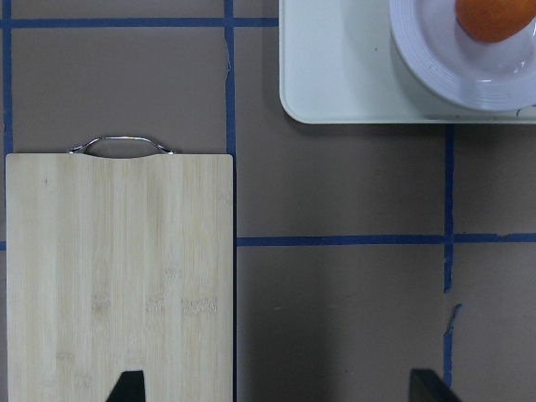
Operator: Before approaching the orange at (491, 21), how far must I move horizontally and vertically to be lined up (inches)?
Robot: right by 9.3 in; up by 9.1 in
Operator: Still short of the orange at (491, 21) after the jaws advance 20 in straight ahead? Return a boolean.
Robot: false
